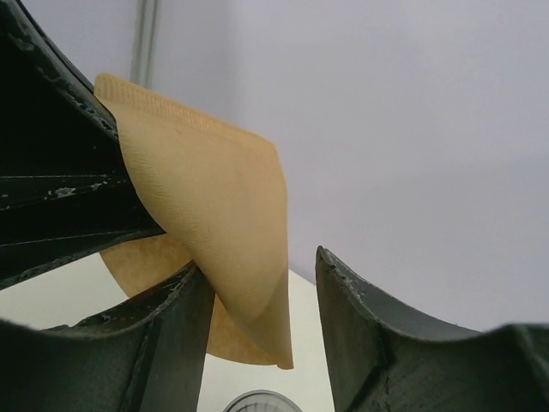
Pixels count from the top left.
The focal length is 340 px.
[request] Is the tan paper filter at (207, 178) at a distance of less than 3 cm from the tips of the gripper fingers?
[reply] no
